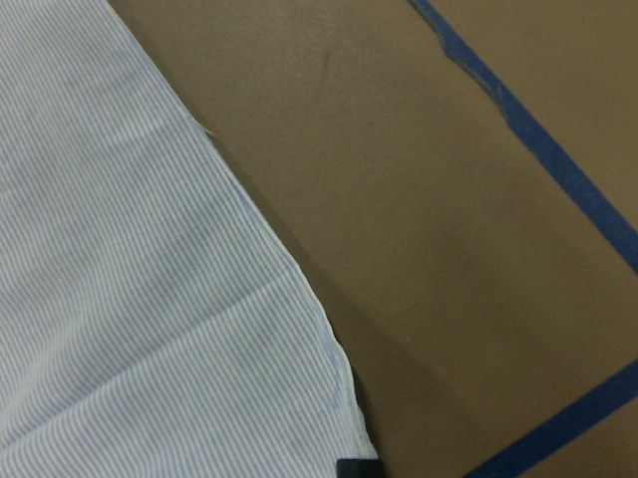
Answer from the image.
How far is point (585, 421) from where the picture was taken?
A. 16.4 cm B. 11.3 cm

A

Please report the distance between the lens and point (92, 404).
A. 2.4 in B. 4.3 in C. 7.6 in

C

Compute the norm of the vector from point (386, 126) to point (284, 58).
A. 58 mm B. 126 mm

A

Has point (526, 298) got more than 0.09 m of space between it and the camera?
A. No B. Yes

B

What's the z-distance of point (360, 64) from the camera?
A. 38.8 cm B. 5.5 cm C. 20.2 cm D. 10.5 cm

C

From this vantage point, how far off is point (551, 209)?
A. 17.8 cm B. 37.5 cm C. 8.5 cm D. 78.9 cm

A

